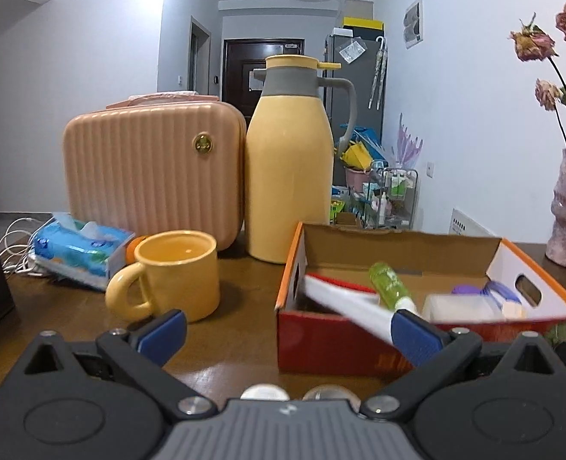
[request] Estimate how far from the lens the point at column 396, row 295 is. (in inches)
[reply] Estimated at 13.9 in.
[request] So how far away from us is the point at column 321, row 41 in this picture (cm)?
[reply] Estimated at 403.9 cm.
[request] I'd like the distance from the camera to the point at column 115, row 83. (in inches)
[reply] It's roughly 90.7 in from the lens.
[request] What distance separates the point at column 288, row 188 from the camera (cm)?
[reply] 45.6 cm.
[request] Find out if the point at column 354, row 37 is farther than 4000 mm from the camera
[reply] No.
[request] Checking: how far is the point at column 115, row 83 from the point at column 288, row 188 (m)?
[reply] Best guess: 2.646 m.
